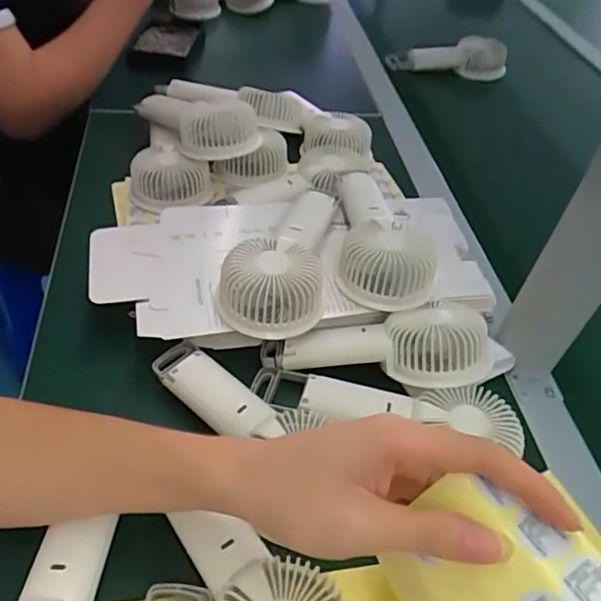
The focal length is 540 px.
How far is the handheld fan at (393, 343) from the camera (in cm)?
43.2
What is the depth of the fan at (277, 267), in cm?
45.8
